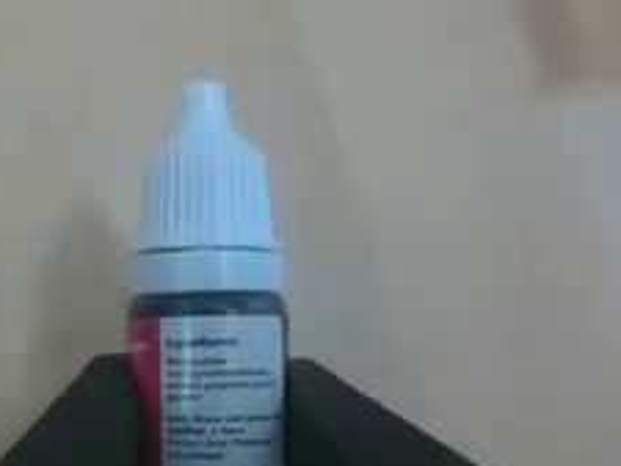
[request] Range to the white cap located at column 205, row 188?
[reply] 0.100 metres.
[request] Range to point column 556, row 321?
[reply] 0.155 metres.
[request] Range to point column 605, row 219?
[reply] 0.165 metres.
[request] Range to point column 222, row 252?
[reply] 0.098 metres.
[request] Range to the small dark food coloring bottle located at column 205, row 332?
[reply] 0.095 metres.
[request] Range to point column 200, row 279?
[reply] 0.097 metres.
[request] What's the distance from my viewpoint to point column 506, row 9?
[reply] 0.167 metres.
